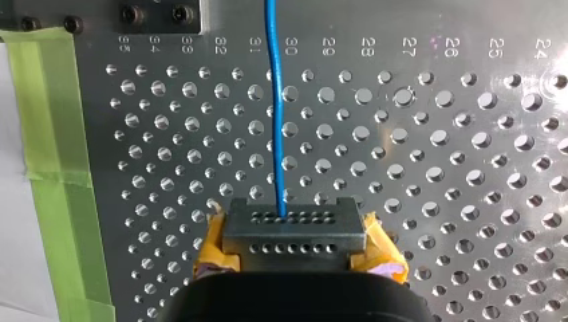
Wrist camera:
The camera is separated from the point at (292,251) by 116 mm.
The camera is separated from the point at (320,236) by 114 mm.
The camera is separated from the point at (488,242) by 222 mm.
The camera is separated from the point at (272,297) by 79 mm.
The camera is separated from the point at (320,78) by 216 mm.
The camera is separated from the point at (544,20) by 185 mm.
